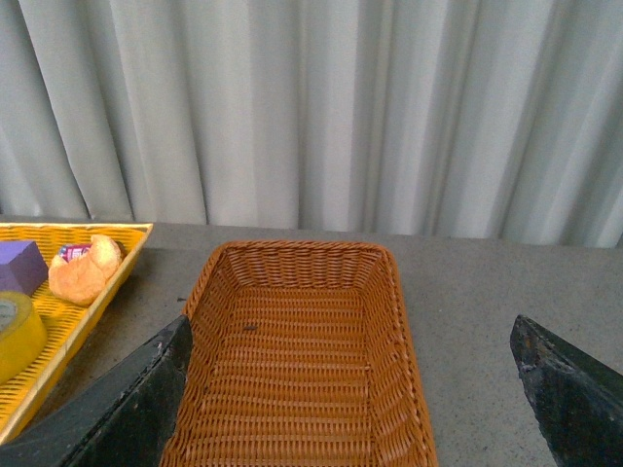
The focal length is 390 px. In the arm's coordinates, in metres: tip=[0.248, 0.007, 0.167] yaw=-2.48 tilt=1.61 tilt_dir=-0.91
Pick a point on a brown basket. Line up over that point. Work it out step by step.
Brown basket: at (304, 377)
Spot straight below the gripper: below the image
Error right in the image: about -0.021 m
Error up in the image: about 0.218 m
Image right, in the arm's axes = (cos(yaw), sin(yaw)) = (cos(-2.48), sin(-2.48)) = (-0.789, -0.614)
Image up, in the arm's axes = (-sin(yaw), cos(yaw)) = (0.614, -0.789)
Move = error right * image right + error up * image up = -0.021 * (-0.789, -0.614) + 0.218 * (0.614, -0.789) = (0.150, -0.159) m
Goal = tip + move = (0.248, 0.007) + (0.150, -0.159) = (0.398, -0.152) m
Length of the move = sqrt(0.150^2 + (-0.159)^2) = 0.219 m
Lined up before the move (within 0.02 m)? 0.219 >= 0.02, so no
